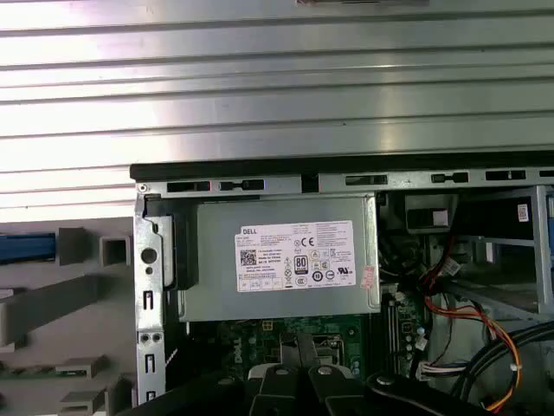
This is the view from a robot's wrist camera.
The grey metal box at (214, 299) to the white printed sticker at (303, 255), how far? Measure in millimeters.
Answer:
Best guess: 64 millimeters.
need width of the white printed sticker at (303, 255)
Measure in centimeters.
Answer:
4.2 centimeters or so.
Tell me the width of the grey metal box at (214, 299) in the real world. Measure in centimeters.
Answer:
Just about 7.6 centimeters.
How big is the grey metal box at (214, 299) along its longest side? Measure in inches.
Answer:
My estimate is 4.6 inches.
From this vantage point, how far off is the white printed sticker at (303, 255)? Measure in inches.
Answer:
That's 8.8 inches.
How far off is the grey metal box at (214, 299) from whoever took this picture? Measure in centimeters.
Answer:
Its depth is about 22.0 centimeters.
